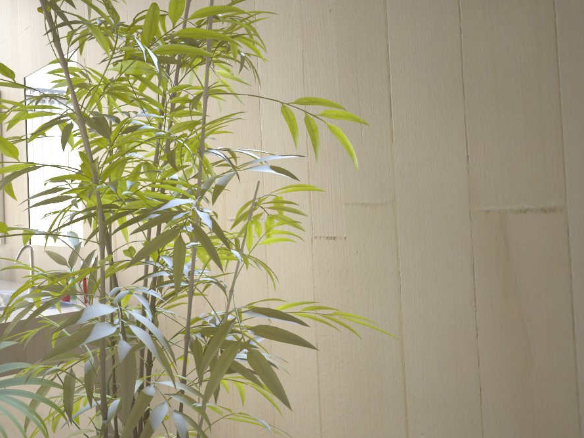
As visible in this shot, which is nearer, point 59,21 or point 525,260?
point 525,260

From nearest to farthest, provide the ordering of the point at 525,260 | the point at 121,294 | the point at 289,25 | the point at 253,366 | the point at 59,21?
the point at 253,366 → the point at 121,294 → the point at 525,260 → the point at 289,25 → the point at 59,21

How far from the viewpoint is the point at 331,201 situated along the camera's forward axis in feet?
4.69

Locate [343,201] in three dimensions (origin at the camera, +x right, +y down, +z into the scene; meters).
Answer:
(0.12, -0.04, 1.40)

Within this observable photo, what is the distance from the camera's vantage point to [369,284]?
1359 mm

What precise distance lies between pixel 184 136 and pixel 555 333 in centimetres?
74

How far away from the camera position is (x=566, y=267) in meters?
1.04

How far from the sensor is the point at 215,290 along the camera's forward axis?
180 centimetres

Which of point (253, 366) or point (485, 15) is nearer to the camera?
point (253, 366)

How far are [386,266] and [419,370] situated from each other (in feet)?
0.76

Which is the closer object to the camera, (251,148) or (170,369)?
(170,369)

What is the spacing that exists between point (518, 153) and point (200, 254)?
687 mm

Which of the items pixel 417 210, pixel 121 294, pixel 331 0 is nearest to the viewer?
pixel 121 294

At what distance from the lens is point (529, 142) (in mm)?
1068

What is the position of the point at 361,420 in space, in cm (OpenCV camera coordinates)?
(16, 47, 140)

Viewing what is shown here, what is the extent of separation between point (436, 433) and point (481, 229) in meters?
0.45

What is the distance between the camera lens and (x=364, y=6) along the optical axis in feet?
4.35

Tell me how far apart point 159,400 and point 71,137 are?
1211mm

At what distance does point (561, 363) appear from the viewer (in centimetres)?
105

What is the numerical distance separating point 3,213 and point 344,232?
2.53 metres

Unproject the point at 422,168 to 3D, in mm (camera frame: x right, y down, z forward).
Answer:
(277, -108, 1237)

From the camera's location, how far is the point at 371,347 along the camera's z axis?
1.36m

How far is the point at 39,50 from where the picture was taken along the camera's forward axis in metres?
2.78
